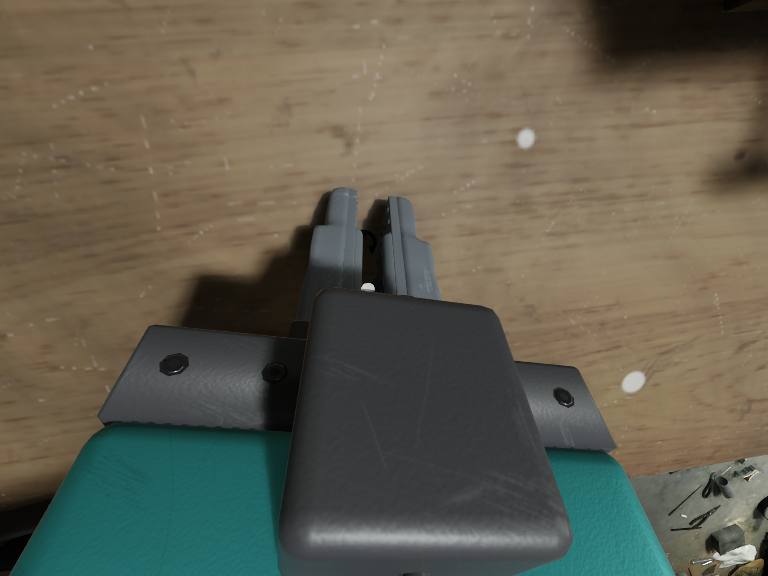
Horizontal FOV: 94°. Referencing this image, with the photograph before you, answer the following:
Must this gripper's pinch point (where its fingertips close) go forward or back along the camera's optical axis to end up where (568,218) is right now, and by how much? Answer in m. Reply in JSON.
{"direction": "forward", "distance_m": 0.022}

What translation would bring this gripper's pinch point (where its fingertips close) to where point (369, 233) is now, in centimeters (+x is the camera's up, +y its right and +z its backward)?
(-0.5, 0.1, -0.7)

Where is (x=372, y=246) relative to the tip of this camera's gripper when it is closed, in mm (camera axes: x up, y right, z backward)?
(-10, 2, -9)

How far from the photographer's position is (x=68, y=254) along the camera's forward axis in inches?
6.14

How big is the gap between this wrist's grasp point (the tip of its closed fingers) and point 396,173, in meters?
0.03

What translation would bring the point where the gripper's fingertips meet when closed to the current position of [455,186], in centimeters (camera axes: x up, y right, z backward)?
(1.8, 4.1, -1.1)

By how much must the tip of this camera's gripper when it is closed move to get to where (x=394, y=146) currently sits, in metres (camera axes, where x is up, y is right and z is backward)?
(0.033, 0.012, -0.002)

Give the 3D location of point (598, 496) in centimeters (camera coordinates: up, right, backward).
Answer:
(-3.6, 3.8, -6.2)

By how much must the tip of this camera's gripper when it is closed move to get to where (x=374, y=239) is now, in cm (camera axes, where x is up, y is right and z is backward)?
(-0.7, 0.3, -0.8)

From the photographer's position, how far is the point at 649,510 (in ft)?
5.20

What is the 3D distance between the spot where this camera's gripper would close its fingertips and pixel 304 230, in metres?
0.03

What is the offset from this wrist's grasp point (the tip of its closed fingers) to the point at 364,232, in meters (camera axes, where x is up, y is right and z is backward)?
(-0.004, -0.002, -0.006)

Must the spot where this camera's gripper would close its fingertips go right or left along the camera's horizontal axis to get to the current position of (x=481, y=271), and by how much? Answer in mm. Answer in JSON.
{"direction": "right", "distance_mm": 57}

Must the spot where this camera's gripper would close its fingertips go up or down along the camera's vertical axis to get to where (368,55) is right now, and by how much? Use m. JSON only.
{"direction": "up", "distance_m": 0.066}

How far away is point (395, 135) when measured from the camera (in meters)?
0.16

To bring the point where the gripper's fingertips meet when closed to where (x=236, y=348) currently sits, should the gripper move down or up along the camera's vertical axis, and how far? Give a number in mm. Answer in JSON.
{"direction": "down", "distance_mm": 41}

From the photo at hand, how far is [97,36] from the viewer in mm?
133
